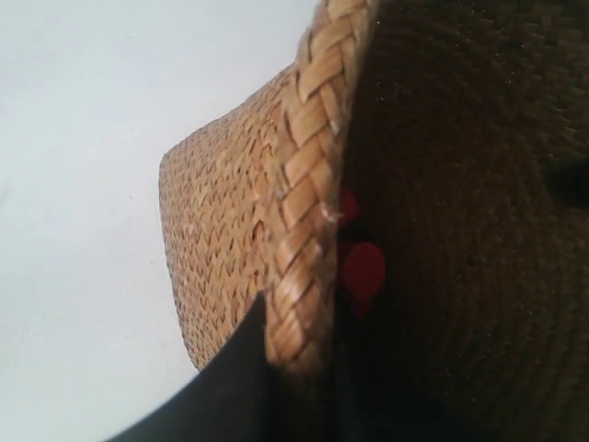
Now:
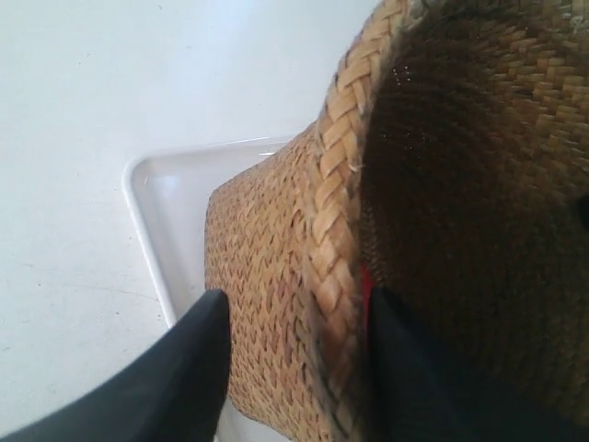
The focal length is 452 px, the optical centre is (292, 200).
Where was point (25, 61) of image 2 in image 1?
[240, 27]
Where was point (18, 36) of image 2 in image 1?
[234, 14]
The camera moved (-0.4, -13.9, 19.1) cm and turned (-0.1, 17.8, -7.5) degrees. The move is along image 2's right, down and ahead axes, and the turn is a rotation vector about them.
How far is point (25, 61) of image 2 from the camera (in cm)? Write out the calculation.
In image 1: (240, 27)
Lens distortion: small
With the camera's turn undone = (240, 27) rotated by (0.1, -17.8, 7.5) degrees = (114, -4)
Parallax in x = 114 − 25 = 89 px
Pixels from centre = 114 − 292 = -178 px
Depth = (focal length × move right − pixels from centre × move ahead) / parallax = (452 × (-0.4) − (-178) × 19.1) / 89 = (-180.8 − (-3399.8)) / 89 = 3219 / 89 = 36.2 cm
